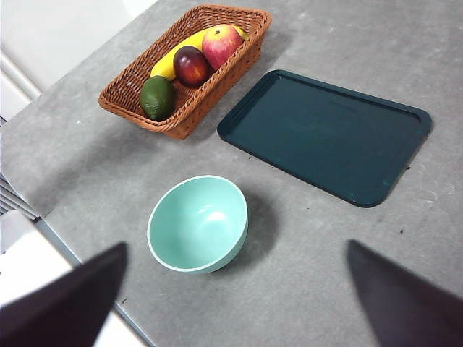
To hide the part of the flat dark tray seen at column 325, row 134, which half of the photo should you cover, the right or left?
right

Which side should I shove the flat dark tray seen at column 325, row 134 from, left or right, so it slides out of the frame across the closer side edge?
left

